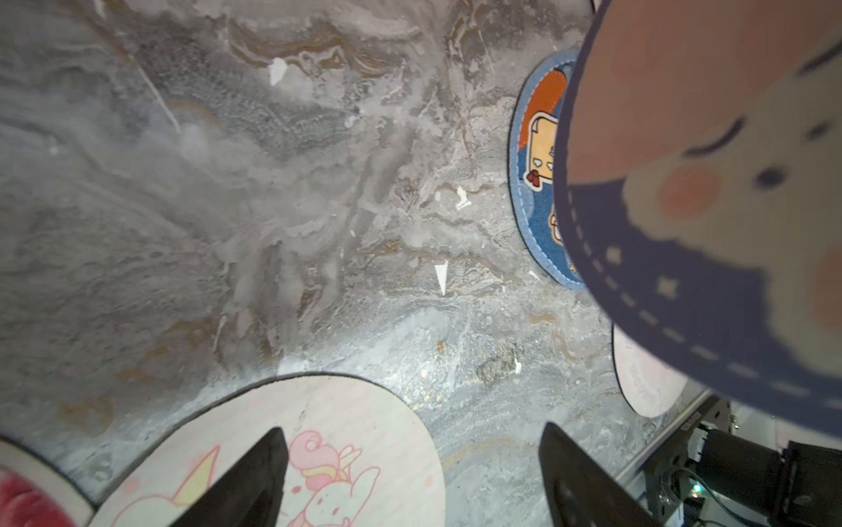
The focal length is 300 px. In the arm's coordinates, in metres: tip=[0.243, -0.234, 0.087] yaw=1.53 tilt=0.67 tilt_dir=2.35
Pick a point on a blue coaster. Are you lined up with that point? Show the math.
Blue coaster: pixel (530, 138)
Where the gripper would land, going straight down: (351, 366)
Error right in the picture ~ 0.128 m
Error up in the picture ~ 0.136 m
Picture right, in the arm's axes = (cos(yaw), sin(yaw)) = (cos(1.53), sin(1.53)) = (0.041, 0.999)
Picture up, in the arm's axes = (-sin(yaw), cos(yaw)) = (-0.999, 0.041)
Move = error right * picture right + error up * picture up = 0.128 * (0.041, 0.999) + 0.136 * (-0.999, 0.041) = (-0.131, 0.133) m
Target = tip + move = (0.243, -0.234) + (-0.131, 0.133) = (0.112, -0.101) m
Distance to move = sqrt((-0.131)**2 + 0.133**2) = 0.187 m
Lined up (within 0.02 m)? 0.187 >= 0.02, so no
